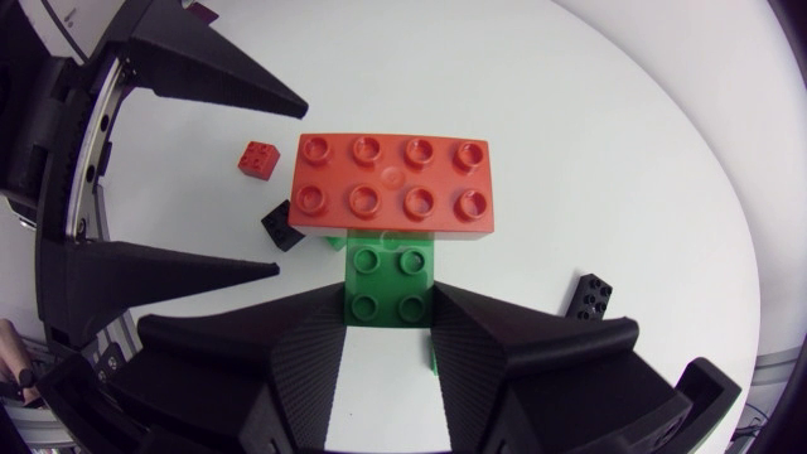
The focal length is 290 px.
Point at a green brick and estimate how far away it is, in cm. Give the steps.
Position in the image: (391, 256)
Endpoints: (345, 278), (432, 280)
Size in pixels = sqrt((432 - 345)**2 + (280 - 278)**2) = 87 px
Actual size ~ 3.0 cm
Depth = focal length * actual size / size in pixels = 290 * 3.0 / 87 = 10.0 cm
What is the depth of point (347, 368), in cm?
20.7
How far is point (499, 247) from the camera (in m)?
0.24
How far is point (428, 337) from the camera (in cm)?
21.5
